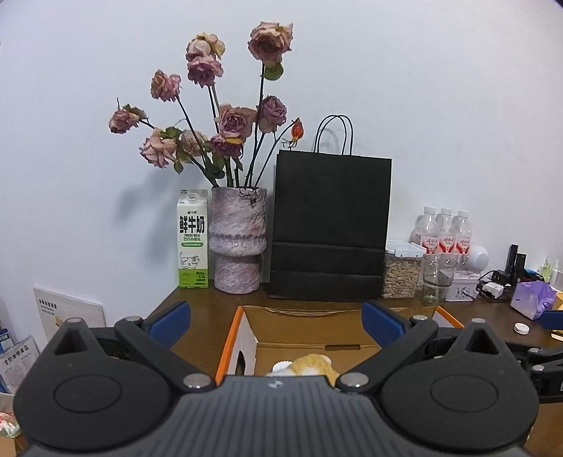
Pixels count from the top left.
From the camera's viewpoint, is the surface at (479, 384) closer in than the surface at (165, 179)? Yep
what's the gap in depth from the surface at (270, 31) to the surface at (462, 222)
I need it in centimeters. Number only. 31.9
i need the depth for the surface at (198, 389)
I need it in centimeters. Number only. 5.4
Distance, the surface at (153, 63) to the surface at (165, 179)? I need it in centimeters. Number only. 36.5
Report the depth value at the surface at (153, 63). I need it in centimeters. Number only. 61.8
Distance of the surface at (354, 281) from camera < 100 cm? Yep
Could you work out the distance between the surface at (198, 389) and the surface at (479, 384)? I need it in centimeters. Number only. 7.1
